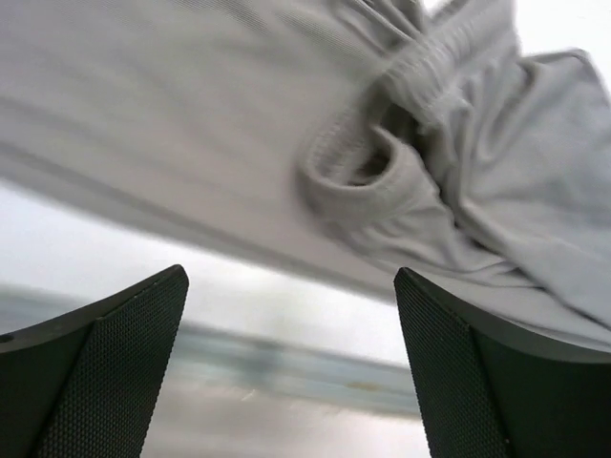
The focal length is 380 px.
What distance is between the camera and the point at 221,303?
220 mm

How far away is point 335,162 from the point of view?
0.788 ft

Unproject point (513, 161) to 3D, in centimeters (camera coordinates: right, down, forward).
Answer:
(14.0, -5.0, 25.1)

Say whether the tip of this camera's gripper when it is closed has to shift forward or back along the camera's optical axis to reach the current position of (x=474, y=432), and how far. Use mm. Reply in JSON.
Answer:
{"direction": "back", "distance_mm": 68}

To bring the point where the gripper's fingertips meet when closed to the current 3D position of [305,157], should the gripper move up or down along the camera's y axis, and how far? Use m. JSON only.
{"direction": "up", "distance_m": 0.065}

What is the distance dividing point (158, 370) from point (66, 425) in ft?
0.152

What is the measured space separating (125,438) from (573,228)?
31.8 cm

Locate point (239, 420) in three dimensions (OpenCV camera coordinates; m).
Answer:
(-0.038, 0.106, 0.212)

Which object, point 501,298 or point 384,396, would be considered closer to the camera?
point 384,396

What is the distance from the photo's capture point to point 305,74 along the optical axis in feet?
0.778

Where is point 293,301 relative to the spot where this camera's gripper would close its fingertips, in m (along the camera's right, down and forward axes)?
(-0.001, 0.025, 0.080)

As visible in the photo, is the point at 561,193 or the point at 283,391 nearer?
the point at 283,391

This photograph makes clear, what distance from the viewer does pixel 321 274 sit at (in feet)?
0.770

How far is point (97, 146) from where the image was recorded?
20.9cm

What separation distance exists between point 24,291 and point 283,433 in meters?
0.163

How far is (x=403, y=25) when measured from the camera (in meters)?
0.239

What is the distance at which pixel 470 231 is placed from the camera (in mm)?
249

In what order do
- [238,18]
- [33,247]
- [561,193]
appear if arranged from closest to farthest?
[33,247]
[238,18]
[561,193]

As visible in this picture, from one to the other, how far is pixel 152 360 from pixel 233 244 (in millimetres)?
112

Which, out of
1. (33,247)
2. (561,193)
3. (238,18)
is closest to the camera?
(33,247)

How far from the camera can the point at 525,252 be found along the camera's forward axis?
0.858ft

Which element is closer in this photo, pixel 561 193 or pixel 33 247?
pixel 33 247

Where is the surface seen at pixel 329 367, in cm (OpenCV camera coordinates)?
(1.5, 8.3, 23.1)

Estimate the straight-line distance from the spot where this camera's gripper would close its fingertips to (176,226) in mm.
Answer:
98

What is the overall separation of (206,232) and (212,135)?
59 mm

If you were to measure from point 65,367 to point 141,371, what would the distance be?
3.7 cm

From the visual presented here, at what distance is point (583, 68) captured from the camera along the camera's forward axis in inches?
9.77
